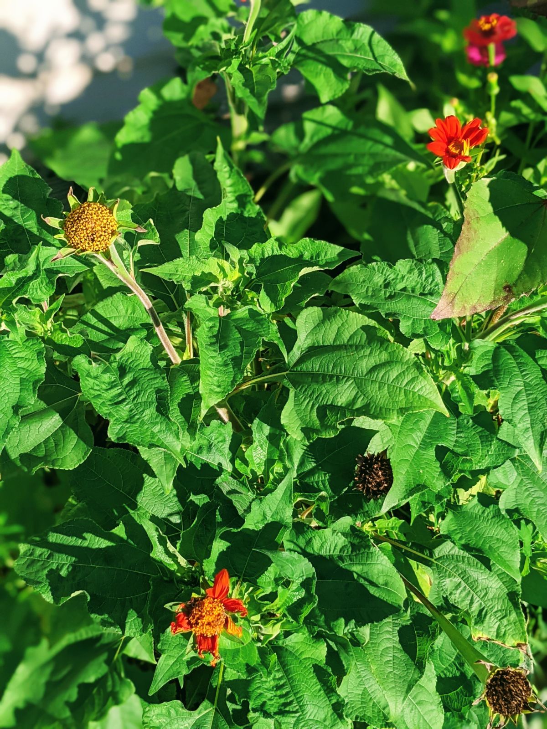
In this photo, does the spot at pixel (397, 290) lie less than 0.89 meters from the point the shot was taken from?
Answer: Yes.
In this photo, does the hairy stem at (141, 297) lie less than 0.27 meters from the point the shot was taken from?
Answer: No.
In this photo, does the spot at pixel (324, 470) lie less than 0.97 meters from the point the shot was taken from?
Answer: Yes.
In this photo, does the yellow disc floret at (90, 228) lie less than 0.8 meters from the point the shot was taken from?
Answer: Yes.
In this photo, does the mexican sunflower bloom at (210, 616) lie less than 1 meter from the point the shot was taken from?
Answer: Yes.
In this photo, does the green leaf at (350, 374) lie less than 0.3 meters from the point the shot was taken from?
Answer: No.
